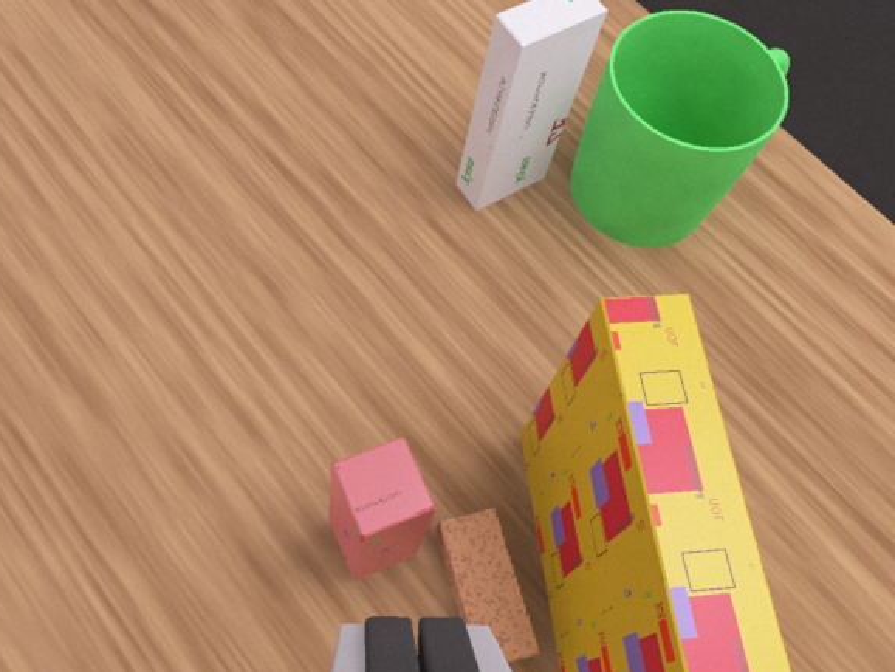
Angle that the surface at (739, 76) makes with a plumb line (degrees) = 1
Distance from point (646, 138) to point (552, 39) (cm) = 6
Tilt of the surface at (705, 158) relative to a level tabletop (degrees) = 90
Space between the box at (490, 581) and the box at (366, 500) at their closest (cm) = 1
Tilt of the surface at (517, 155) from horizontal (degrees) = 90
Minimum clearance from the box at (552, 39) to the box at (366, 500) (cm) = 16
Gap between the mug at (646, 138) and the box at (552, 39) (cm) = 1
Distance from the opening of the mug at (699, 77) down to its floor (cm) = 8
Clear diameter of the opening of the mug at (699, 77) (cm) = 8
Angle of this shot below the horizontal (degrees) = 62
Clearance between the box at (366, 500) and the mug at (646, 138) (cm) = 18
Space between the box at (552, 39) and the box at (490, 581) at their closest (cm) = 16
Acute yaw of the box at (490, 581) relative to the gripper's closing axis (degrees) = 75
